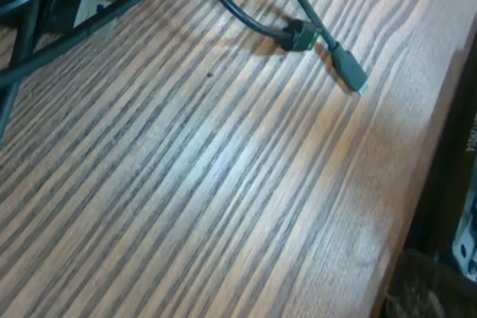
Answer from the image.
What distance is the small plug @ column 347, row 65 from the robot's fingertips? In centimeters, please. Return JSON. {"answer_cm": 19.6}
